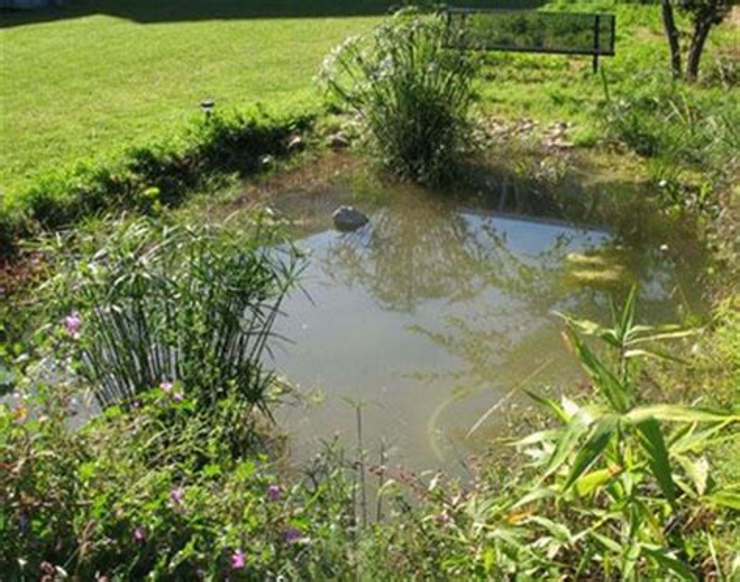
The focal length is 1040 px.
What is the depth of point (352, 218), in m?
7.496
